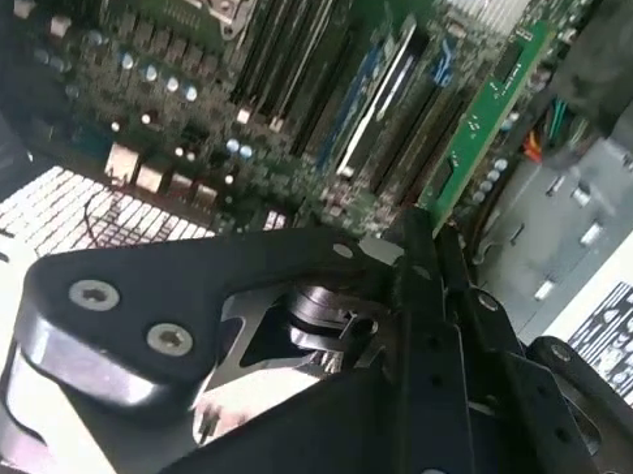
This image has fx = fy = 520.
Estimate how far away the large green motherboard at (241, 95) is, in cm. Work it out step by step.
True span: about 33.1 cm
Opposite edges: (28, 95), (530, 95)
Span in pixels = 530 - 28 = 502 px
Depth = focal length * true span / span in pixels = 520 * 33.1 / 502 = 34.3 cm
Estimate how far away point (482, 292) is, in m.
0.14
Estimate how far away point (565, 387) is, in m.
0.12
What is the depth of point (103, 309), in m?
0.07
